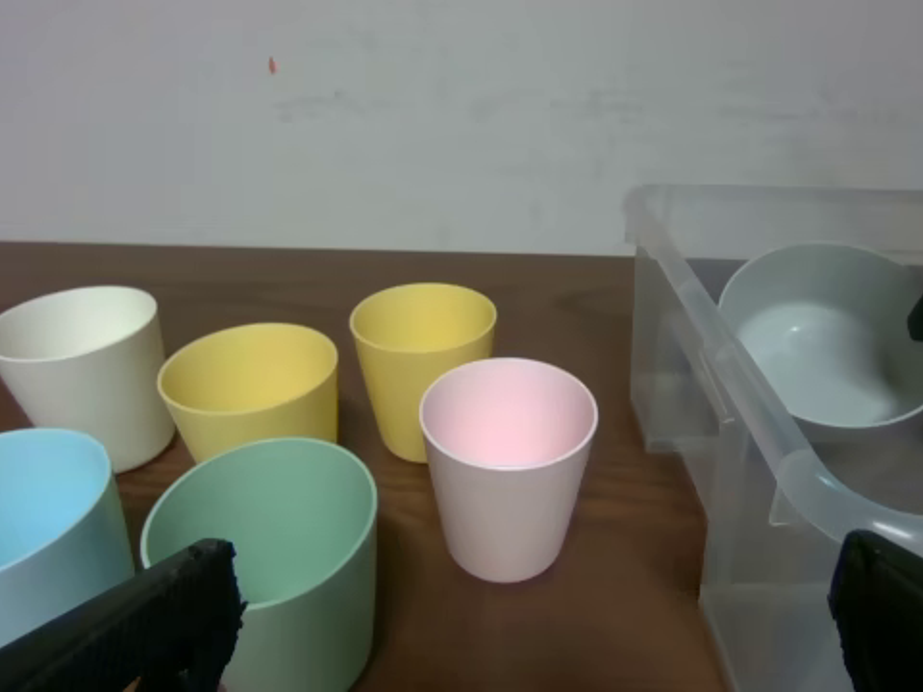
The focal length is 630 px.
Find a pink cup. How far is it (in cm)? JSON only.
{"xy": [508, 406], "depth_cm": 30.4}
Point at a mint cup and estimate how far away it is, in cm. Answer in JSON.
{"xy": [281, 496], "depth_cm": 25.2}
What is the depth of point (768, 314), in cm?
38.1
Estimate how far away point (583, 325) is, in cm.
49.2
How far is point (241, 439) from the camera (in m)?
0.262
